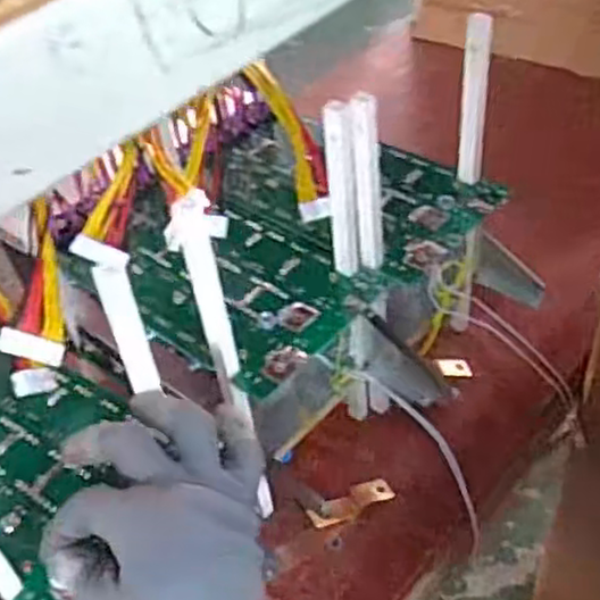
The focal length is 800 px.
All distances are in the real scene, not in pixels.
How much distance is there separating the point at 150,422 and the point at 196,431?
0.02m

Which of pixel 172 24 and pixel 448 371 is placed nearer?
pixel 172 24

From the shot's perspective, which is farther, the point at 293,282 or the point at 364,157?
the point at 293,282

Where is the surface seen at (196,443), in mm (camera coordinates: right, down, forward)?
(-53, 73, 405)

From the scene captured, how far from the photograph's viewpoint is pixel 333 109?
1.570 ft

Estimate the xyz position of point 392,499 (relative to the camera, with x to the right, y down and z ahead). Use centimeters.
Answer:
(7.0, 15.2, 60.9)

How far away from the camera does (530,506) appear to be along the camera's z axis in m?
1.06

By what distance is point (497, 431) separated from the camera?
65.0 cm

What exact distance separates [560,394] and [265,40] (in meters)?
0.51

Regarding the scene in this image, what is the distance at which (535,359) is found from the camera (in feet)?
2.23

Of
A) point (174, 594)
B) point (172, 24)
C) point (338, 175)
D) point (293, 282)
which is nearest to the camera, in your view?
point (172, 24)

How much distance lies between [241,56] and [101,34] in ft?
0.17

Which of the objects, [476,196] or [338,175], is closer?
[338,175]

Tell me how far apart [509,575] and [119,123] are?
97.2 cm

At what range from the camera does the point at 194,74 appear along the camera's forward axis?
0.715 feet

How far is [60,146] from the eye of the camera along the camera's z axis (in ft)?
0.63

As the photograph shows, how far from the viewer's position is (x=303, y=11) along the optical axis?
241 mm

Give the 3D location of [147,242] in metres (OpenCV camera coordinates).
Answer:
(-0.110, -0.041, 0.574)

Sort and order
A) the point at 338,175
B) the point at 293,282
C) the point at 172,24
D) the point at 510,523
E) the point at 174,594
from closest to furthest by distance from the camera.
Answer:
the point at 172,24 → the point at 174,594 → the point at 338,175 → the point at 293,282 → the point at 510,523

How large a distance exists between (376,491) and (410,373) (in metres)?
0.10

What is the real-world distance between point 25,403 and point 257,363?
0.15 meters

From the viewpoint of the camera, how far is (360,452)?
657 mm

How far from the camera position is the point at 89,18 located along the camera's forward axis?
0.18m
